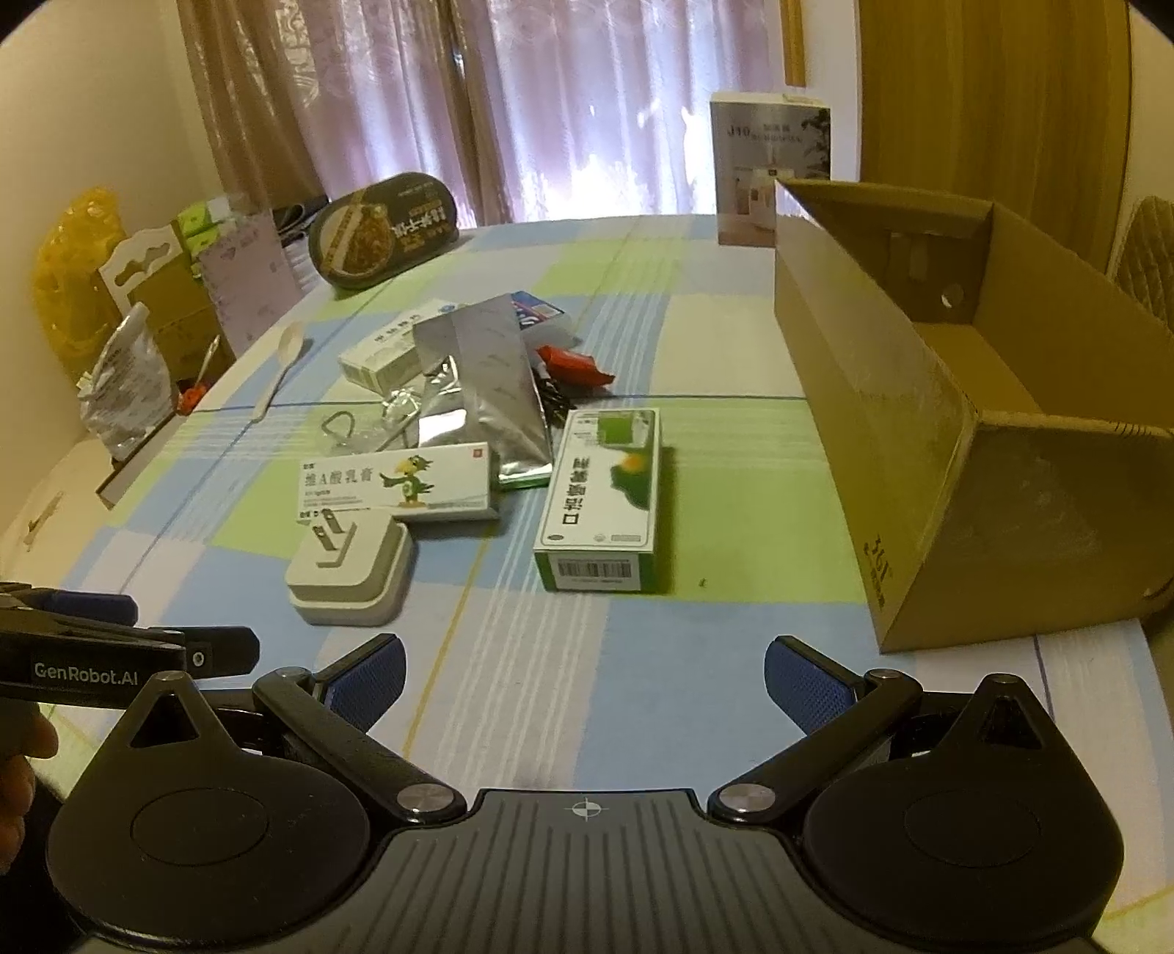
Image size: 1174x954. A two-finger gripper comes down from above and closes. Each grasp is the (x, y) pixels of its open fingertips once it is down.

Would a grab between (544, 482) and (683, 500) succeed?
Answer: Yes

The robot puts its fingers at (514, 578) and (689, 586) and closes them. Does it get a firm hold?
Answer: No

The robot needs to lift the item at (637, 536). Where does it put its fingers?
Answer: [[541, 501], [680, 502]]

